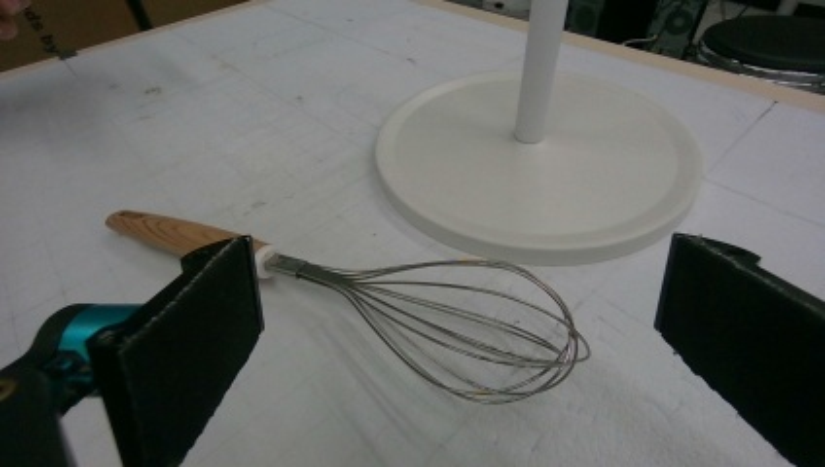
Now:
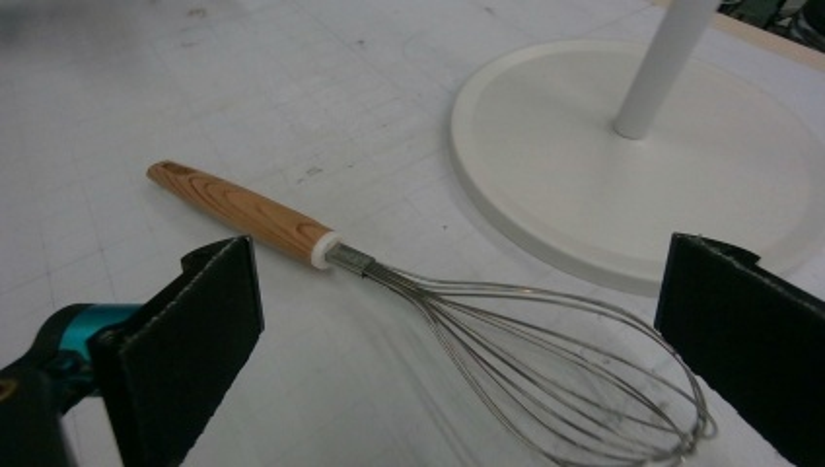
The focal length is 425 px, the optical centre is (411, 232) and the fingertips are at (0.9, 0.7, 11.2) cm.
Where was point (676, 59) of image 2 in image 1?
[546, 71]
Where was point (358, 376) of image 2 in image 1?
[299, 362]
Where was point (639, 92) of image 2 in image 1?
[527, 104]
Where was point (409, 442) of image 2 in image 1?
[344, 410]
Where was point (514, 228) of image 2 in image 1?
[432, 225]
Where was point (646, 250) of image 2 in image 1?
[552, 227]
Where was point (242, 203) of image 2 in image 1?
[190, 232]
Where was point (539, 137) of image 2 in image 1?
[452, 151]
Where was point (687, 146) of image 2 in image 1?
[577, 143]
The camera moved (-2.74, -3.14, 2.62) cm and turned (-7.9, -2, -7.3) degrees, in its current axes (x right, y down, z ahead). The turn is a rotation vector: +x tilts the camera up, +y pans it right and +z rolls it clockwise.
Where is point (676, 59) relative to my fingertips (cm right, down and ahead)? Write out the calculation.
In image 1: (546, 71)
Lens distortion: small
With the camera's turn undone = (546, 71) rotated by (7.9, 2, 7.3) degrees = (596, 19)
Disparity in x = 596 - 676 = -80 px
Pixels from centre = 596 - 411 = 185 px
Depth = (focal length * move right - pixels from centre * move ahead) / disparity = (425 * (-2.74) - 185 * 2.62) / (-80) = (-1164.5 - 484.7) / (-80) = -1649.2 / (-80) = 20.6 cm
Right of the camera ≈ 13.0 cm
Down from the camera ≈ -8.5 cm
Offset = (right, down, depth) - fingertips = (13.0, -8.5, 20.6) - (0.9, 0.7, 11.2) = (12.1, -9.2, 9.4) cm
Between the fingers? no
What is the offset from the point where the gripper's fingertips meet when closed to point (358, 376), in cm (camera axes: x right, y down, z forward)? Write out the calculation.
In image 1: (299, 362)
Lens distortion: small
With the camera's turn undone = (299, 362) rotated by (7.9, 2, 7.3) degrees = (306, 286)
Disparity in y = 286 - 376 = -90 px
Pixels from centre = 286 - 232 = 54 px
Depth = (focal length * move down - pixels from centre * move ahead) / disparity = (425 * (-3.14) - 54 * 2.62) / (-90) = (-1334.5 - 141.48) / (-90) = -1475.98 / (-90) = 16.4 cm
Right of the camera = (x - centre x) * depth / focal length = (358 - 411) * 16.4 / 425 = -2.0 cm
Down from the camera = (y - centre y) * depth / focal length = (376 - 232) * 16.4 / 425 = 5.6 cm
Offset = (right, down, depth) - fingertips = (-2.0, 5.6, 16.4) - (0.9, 0.7, 11.2) = (-2.9, 4.9, 5.2) cm
Between the fingers? no
